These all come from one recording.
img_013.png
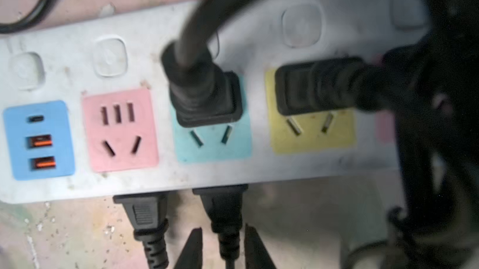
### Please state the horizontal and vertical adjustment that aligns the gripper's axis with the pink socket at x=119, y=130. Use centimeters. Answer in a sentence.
Move the gripper 4.6 centimetres left and 4.4 centimetres up.

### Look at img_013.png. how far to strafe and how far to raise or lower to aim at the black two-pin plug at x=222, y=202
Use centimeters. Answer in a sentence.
Adjust 0.2 centimetres right and 1.1 centimetres up.

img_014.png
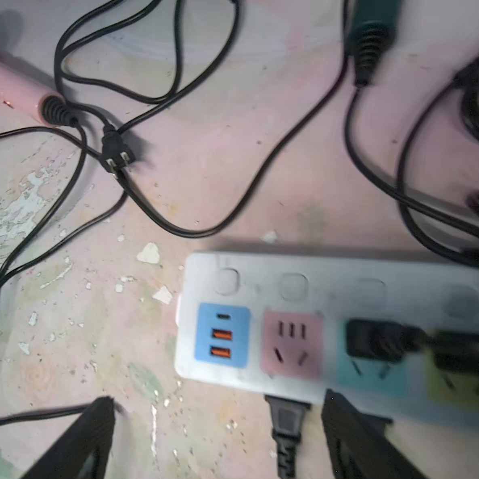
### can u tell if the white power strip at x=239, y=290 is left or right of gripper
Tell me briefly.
Right for the white power strip at x=239, y=290.

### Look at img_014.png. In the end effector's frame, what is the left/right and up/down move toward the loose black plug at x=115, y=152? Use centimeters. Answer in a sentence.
8.0 centimetres left and 5.4 centimetres up should do it.

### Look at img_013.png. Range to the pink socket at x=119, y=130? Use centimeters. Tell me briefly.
Close to 9.1 centimetres.

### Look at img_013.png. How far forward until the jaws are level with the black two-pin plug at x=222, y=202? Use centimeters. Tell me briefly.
Approximately 0.8 centimetres.

